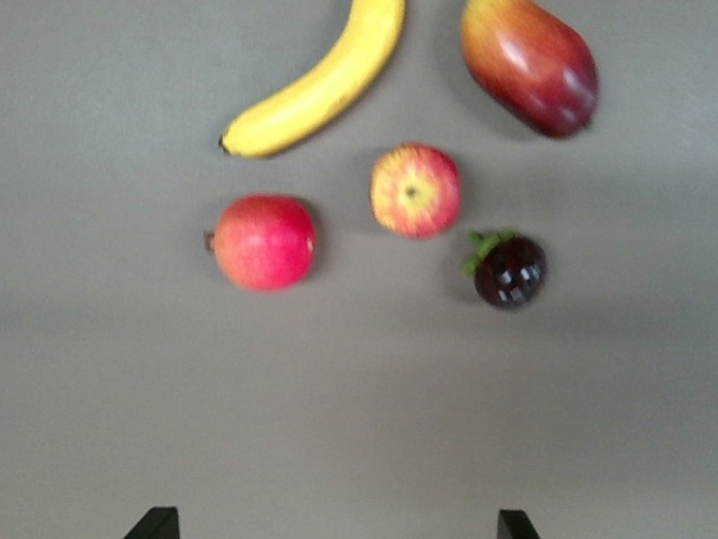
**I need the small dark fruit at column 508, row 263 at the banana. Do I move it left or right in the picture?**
left

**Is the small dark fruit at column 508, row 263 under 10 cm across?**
yep

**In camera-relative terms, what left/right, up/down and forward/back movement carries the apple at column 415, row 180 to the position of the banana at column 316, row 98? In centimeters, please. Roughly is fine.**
left by 7 cm, up by 6 cm, forward by 1 cm

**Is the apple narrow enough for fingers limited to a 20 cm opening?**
yep

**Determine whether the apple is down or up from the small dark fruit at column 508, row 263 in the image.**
up

